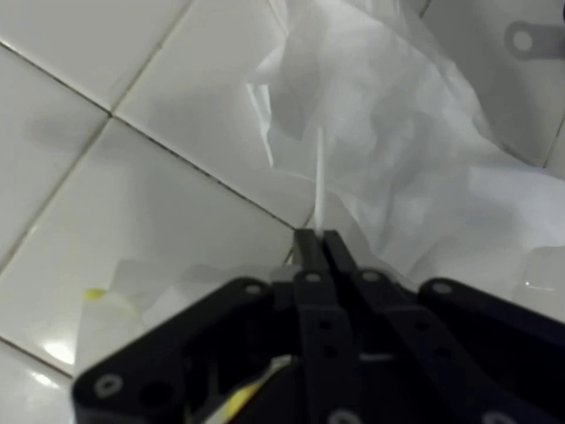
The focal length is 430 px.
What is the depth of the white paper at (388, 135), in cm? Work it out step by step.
Real size ≈ 18.7 cm
Endpoints: (288, 33), (522, 272)
Size in pixels = √((522 − 288)² + (272 − 33)²) = 334 px
Distance = focal length × real size / size in pixels = 430 × 18.7 / 334 = 24.1 cm
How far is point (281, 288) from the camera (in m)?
0.131
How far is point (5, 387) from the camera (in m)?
0.183
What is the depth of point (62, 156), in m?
0.200
